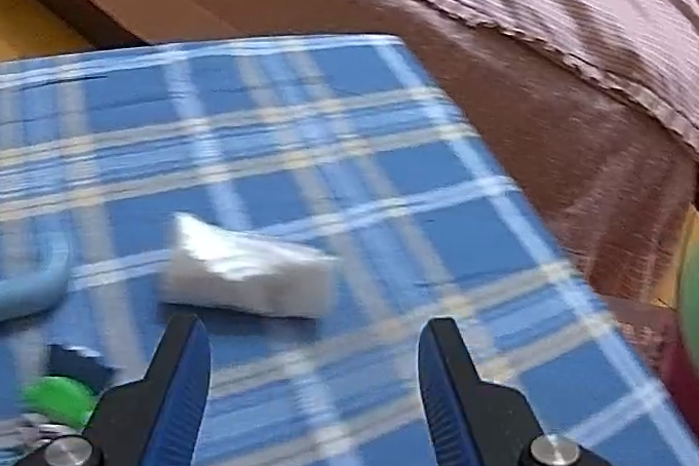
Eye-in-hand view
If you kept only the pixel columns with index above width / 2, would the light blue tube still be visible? no
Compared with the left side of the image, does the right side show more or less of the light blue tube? less
